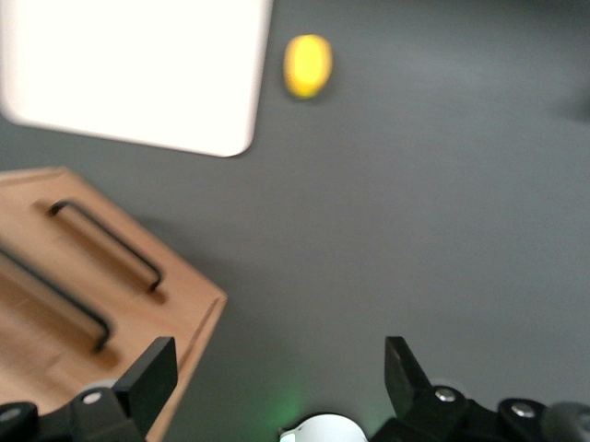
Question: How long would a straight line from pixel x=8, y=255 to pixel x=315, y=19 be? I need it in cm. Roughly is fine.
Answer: The distance is about 48 centimetres.

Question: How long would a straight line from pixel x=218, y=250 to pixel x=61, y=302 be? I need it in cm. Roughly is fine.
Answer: The distance is about 29 centimetres.

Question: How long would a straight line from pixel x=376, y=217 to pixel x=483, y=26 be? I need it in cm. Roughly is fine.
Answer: The distance is about 32 centimetres.

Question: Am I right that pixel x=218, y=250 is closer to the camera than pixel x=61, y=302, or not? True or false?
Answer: False

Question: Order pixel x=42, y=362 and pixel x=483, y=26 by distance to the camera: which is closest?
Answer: It's pixel x=42, y=362.

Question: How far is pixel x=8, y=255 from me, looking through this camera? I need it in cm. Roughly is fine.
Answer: I'd estimate 31 centimetres.

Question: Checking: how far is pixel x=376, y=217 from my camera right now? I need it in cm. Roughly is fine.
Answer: That's 59 centimetres.

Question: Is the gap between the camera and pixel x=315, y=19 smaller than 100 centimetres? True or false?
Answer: True

